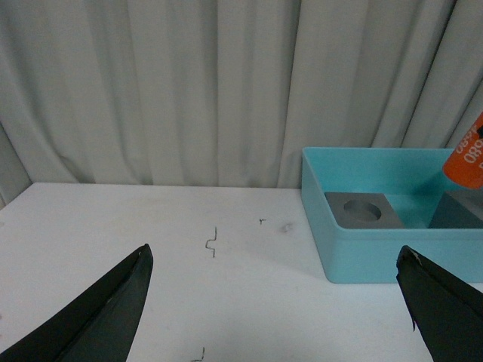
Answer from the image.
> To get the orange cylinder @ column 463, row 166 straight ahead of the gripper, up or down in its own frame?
down
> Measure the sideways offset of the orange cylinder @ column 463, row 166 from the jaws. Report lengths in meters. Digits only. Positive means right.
+0.254
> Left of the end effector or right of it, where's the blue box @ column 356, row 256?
right
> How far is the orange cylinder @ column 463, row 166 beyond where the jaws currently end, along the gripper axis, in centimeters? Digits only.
23.9
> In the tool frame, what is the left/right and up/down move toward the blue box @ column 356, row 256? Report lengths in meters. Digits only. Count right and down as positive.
[+0.137, +0.198]
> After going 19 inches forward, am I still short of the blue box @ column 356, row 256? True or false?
False
